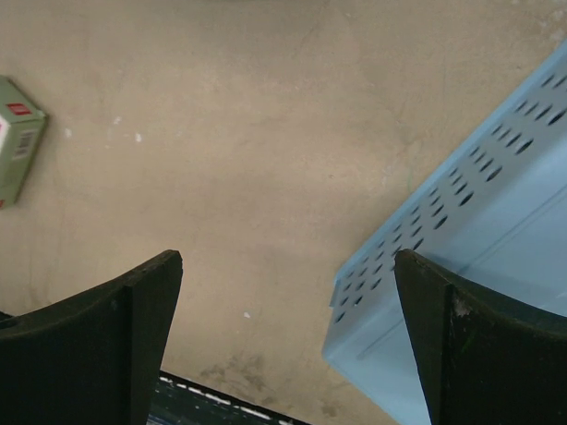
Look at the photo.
- Estimate the camera's range to the point at [444, 334].
- Around 101 mm
- What's the camera's distance to the point at [374, 300]?
- Around 166 mm
- If you measured straight from the point at [444, 334] to the point at [15, 256] with a ruler, what would you get?
- Around 432 mm
- Checking: how far is the point at [488, 290] from my camera right now?
- Around 97 mm
- Can you tell me whether the point at [524, 172] or the point at [251, 355] is closer to the camera?
- The point at [524, 172]
- Using depth, how far is the point at [488, 290] from the point at [374, 300]?
- Around 73 mm
- What distance is the point at [343, 276] from the camera at?
- Around 246 mm
